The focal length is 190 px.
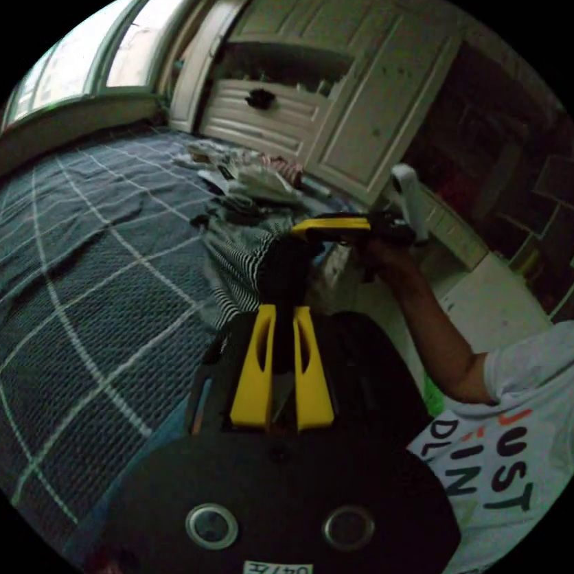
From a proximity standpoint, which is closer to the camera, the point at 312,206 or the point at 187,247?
the point at 187,247

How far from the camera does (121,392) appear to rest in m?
0.249

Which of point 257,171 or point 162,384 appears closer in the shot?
point 162,384

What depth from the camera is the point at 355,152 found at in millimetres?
1481

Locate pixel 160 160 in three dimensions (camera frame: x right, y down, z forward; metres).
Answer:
(-0.953, -0.995, 1.119)

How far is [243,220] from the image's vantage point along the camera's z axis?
881 mm

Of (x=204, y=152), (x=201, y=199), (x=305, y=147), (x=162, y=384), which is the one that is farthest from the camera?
(x=305, y=147)

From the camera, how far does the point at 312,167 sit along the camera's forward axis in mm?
1714

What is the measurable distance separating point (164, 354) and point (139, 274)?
264 mm

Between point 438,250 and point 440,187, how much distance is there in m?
0.951

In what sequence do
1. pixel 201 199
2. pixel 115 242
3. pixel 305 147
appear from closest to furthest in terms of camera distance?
pixel 115 242 → pixel 201 199 → pixel 305 147

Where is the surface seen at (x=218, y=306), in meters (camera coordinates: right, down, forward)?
(-0.178, 0.049, 0.483)

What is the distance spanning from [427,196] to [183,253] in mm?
2057

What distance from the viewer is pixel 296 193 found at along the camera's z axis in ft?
3.665

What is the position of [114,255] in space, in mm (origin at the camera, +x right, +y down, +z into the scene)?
(-543, -116, 462)

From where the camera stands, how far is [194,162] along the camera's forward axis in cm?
117.6

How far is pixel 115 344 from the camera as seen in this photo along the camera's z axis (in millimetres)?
310

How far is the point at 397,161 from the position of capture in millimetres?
1379

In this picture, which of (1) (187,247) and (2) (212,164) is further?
(2) (212,164)

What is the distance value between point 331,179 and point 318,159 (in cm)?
23.3

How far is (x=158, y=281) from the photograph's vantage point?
0.471m

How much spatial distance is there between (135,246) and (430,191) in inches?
87.40

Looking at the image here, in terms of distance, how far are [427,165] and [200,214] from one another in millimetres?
2046
